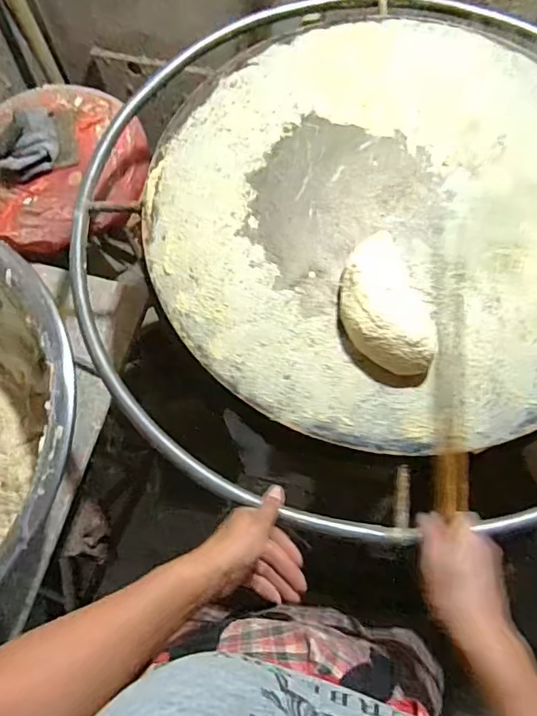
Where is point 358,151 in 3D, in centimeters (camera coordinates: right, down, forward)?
(12.2, -27.1, 67.0)

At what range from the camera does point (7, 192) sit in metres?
0.860

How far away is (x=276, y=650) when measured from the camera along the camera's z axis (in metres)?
0.413

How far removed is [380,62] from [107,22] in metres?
0.707

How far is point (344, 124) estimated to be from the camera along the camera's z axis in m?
0.692

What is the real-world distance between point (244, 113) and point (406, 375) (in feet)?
1.406

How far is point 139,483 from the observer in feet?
4.509

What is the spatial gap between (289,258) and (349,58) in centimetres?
33.9

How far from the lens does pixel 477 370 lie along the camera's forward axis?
559mm

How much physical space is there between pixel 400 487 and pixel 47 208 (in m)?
0.713

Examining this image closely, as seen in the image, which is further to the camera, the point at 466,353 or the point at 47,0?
the point at 47,0

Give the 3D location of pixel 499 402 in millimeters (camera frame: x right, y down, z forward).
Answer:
(259, 50, 546)

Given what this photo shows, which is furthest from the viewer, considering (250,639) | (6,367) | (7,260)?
(6,367)

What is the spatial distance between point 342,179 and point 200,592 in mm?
508

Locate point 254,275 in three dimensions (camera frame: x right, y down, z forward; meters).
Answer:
(-0.014, -0.099, 0.617)

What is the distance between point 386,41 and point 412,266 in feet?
1.230

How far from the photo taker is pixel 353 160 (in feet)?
2.183

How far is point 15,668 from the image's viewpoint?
35.1 centimetres

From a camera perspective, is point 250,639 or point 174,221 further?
point 174,221

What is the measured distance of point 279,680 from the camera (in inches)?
10.58

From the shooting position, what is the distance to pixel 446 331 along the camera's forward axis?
574 mm

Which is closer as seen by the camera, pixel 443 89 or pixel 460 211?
pixel 460 211

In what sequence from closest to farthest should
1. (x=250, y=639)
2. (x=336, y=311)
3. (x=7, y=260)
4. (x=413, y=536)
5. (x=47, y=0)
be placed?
1. (x=250, y=639)
2. (x=413, y=536)
3. (x=336, y=311)
4. (x=7, y=260)
5. (x=47, y=0)
